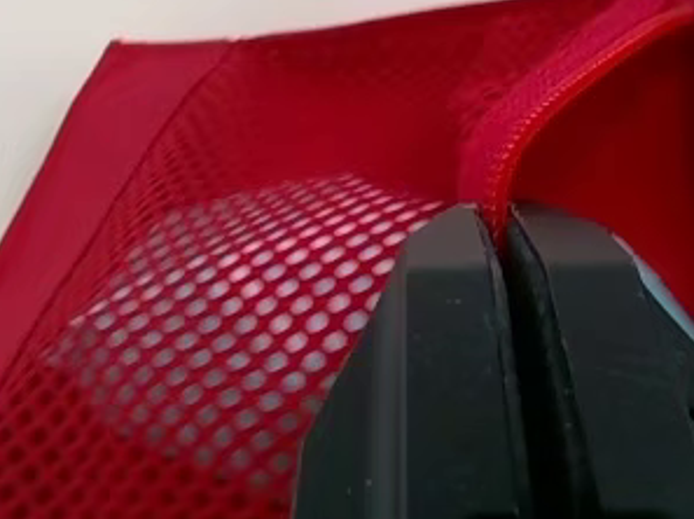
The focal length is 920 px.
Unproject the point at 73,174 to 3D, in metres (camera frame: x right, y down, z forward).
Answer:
(-0.057, -0.018, 0.194)

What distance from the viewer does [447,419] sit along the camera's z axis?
0.062 m

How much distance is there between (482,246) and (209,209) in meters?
0.074

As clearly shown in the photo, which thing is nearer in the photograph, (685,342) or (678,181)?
(685,342)

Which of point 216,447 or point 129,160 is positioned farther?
point 129,160

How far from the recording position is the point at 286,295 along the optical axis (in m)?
0.125

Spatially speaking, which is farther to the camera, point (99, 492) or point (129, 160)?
point (129, 160)

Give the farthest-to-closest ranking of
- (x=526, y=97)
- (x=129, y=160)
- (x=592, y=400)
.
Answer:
(x=129, y=160), (x=526, y=97), (x=592, y=400)

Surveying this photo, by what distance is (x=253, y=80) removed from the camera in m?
0.186

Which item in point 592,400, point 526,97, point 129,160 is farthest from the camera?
point 129,160

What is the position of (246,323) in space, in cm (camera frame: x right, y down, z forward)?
(-1.3, 0.8, 12.5)

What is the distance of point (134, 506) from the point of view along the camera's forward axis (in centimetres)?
12.4

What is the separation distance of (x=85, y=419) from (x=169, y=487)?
0.018 metres

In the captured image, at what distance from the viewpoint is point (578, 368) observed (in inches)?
2.55

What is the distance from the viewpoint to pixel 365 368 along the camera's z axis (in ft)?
0.228

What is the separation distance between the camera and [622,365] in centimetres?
6.5

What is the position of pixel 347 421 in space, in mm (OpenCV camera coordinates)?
(0, 11, 66)

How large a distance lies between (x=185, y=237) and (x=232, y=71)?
0.060 m

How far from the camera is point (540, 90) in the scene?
11.8 cm

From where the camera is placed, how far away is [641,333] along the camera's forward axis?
0.067 meters

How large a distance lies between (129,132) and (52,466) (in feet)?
0.275

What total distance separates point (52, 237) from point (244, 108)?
45 mm
